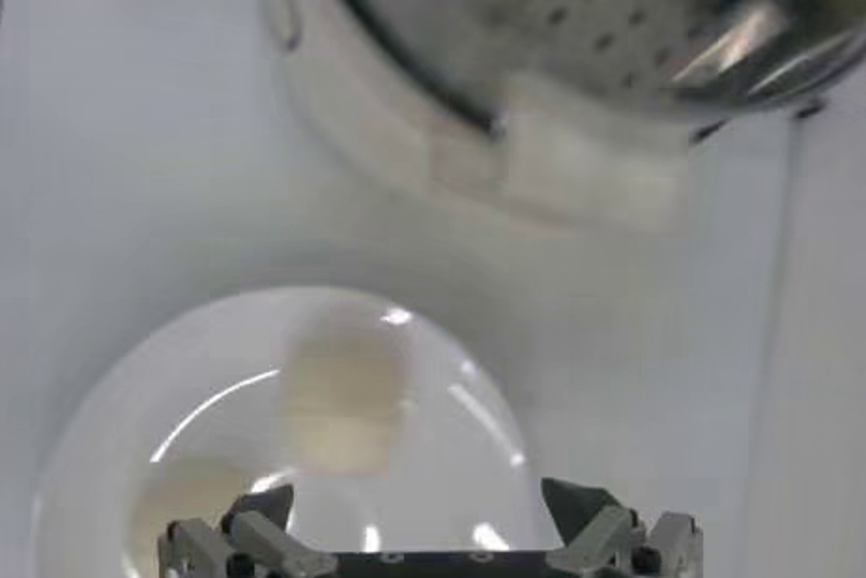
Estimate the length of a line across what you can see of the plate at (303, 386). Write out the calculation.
True size: about 29.0 cm
Edges: (31, 555), (492, 383)
Size in the image = sqrt((492 - 31)^2 + (555 - 383)^2) = 492 px
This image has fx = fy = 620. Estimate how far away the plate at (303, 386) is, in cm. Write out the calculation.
Depth = focal length * true size / size in the image = 620 * 29.0 / 492 = 36.5 cm
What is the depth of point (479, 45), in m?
0.231
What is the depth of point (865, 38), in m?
0.263
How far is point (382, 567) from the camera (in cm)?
16.0
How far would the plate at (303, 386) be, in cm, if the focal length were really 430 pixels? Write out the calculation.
Depth = focal length * true size / size in the image = 430 * 29.0 / 492 = 25.3 cm
